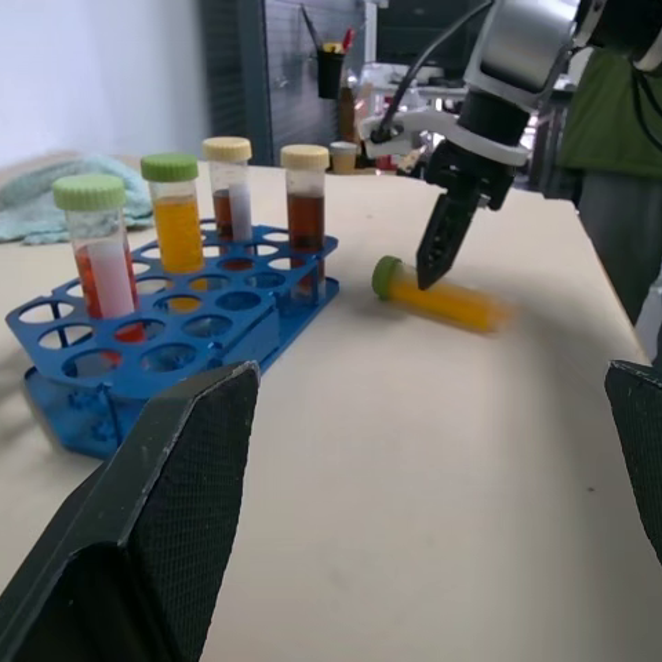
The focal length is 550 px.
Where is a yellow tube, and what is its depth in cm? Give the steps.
Location: (457, 304)
Opposite edges: (373, 272), (501, 323)
Size in pixels = sqrt((501 - 373)^2 + (323 - 272)^2) = 138 px
Actual size: about 10.8 cm
Distance = focal length * actual size / size in pixels = 550 * 10.8 / 138 = 43.0 cm
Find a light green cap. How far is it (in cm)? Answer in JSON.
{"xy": [80, 192], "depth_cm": 26.9}
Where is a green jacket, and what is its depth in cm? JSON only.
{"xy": [604, 138], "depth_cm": 95.6}
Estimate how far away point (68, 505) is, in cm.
6.3
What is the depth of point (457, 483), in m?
0.265
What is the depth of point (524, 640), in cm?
19.6
